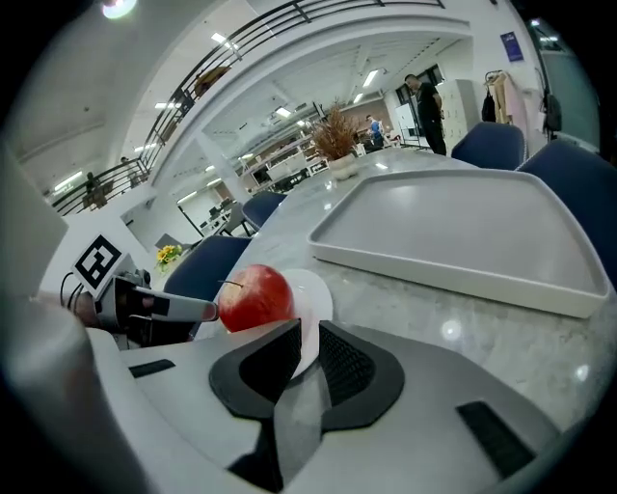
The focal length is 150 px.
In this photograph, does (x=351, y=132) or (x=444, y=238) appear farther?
(x=351, y=132)

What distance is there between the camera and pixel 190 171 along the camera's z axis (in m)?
3.727

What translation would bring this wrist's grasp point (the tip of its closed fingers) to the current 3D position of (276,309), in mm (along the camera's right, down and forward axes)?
(-24, 2, 20)

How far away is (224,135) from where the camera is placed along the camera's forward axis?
3058mm

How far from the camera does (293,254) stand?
273 mm

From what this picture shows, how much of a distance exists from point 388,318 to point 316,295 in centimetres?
8.2

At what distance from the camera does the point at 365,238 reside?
0.639 feet

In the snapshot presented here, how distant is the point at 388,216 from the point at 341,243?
8.6 cm

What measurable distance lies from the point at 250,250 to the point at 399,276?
37.0 centimetres

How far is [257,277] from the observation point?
0.135m

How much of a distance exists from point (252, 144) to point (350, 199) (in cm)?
297.7

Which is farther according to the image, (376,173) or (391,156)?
(391,156)

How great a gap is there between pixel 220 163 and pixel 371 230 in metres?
3.222

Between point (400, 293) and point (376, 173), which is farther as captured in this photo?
point (376, 173)

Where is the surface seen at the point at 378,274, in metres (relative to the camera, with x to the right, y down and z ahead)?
(0.079, 0.028, 0.156)

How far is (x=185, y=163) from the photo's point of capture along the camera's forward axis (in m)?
3.063

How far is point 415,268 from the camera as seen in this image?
11.1 cm

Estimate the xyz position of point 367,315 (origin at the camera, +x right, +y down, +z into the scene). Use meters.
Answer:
(0.057, 0.064, 0.128)

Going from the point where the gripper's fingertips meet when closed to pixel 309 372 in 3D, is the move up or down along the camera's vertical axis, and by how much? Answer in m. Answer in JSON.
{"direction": "down", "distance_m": 0.061}

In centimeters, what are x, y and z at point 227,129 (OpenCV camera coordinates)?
(-217.3, -317.1, 288.4)

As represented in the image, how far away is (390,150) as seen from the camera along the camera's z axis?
64.0 cm

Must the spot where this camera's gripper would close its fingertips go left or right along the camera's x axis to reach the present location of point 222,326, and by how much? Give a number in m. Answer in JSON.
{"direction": "left", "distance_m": 0.140}

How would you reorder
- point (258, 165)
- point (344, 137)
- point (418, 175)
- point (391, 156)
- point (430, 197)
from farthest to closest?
point (258, 165), point (391, 156), point (344, 137), point (418, 175), point (430, 197)

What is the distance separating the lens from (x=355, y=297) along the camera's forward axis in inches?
5.92

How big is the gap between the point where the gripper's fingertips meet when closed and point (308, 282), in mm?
80

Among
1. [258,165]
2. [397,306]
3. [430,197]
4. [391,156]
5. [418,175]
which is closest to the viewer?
[397,306]

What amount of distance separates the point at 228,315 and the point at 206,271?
1.234 feet
